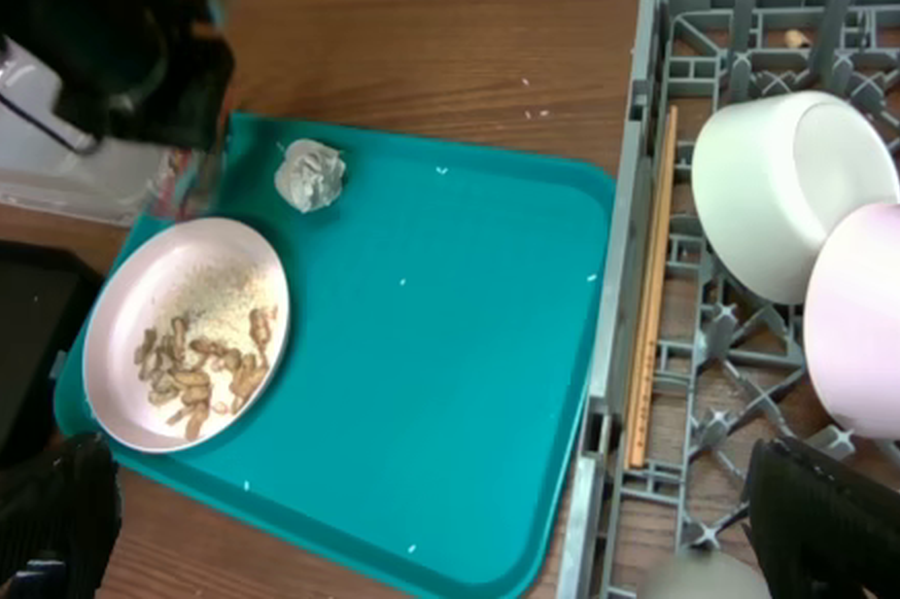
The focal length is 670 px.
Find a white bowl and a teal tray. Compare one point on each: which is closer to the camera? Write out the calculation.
White bowl: at (206, 248), depth ≈ 55.9 cm
Teal tray: at (394, 455), depth ≈ 44.6 cm
Depths: 44.6 < 55.9
Answer: teal tray
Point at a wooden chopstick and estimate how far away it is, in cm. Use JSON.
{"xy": [660, 215], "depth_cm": 43.9}
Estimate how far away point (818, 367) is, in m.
0.305
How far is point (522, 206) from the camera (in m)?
0.494
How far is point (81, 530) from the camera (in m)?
0.085
